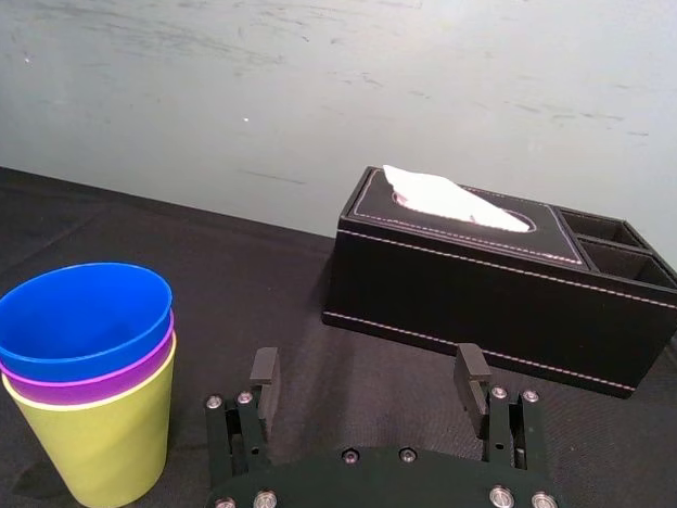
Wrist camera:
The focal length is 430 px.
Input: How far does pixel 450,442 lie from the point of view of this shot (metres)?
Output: about 0.263 m
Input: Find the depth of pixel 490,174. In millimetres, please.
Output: about 660 mm
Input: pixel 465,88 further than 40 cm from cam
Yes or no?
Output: yes
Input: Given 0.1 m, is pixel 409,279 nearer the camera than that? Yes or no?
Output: no
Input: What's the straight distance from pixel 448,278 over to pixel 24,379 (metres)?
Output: about 0.243 m
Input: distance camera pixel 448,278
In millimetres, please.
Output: about 300 mm
